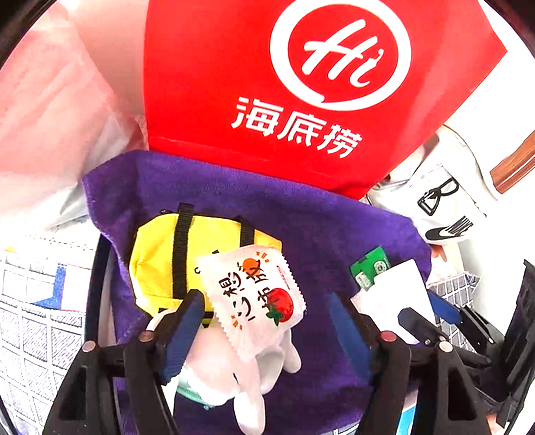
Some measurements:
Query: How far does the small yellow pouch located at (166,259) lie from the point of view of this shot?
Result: 5.0in.
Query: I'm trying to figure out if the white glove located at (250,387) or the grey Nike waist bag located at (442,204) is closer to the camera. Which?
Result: The white glove.
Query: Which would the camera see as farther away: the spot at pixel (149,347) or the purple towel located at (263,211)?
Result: The purple towel located at (263,211).
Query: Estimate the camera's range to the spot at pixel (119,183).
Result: 5.1in.
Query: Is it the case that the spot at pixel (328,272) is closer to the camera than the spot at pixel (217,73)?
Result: No.
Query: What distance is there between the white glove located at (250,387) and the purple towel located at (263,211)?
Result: 5.5in.
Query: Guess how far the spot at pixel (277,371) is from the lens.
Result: 4.8in.
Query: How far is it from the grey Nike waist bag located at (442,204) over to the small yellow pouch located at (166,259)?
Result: 12.5in.
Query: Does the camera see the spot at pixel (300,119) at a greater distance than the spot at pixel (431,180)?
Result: No.
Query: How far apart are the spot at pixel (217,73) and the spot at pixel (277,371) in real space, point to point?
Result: 7.7in.
